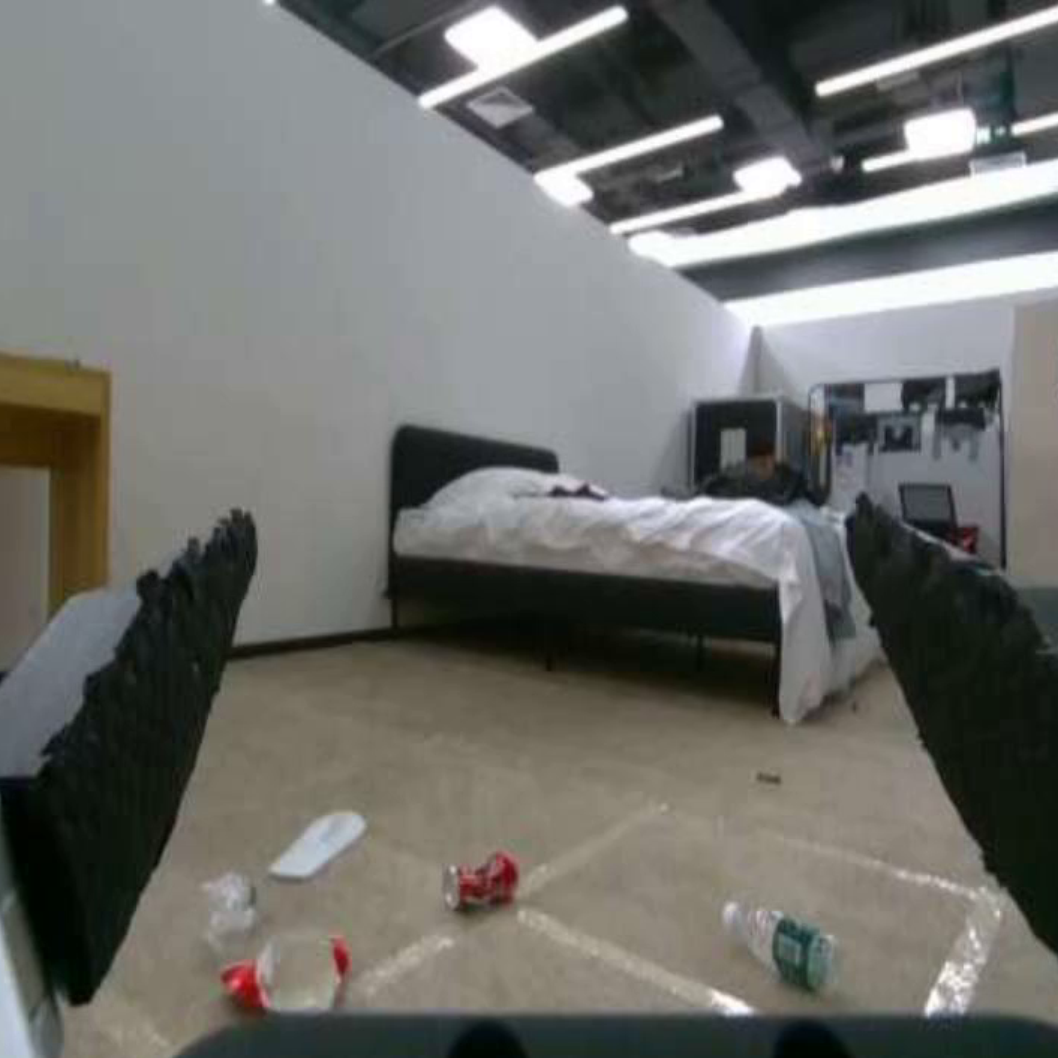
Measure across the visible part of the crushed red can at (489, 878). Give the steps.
True span ≈ 12.6 cm
Opposite edges: (444, 887), (518, 874)
Apparent span = √((518 - 444)² + (887 - 874)²) = 75 px
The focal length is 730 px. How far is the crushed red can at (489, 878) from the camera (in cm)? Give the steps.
Depth = focal length × true span / apparent span = 730 × 12.6 / 75 = 122.6 cm
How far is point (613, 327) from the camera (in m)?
5.287
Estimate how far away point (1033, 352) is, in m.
5.156
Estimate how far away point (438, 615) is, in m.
3.849
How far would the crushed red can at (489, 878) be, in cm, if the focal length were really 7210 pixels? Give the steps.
Depth = focal length × true span / apparent span = 7210 × 12.6 / 75 = 1211.3 cm
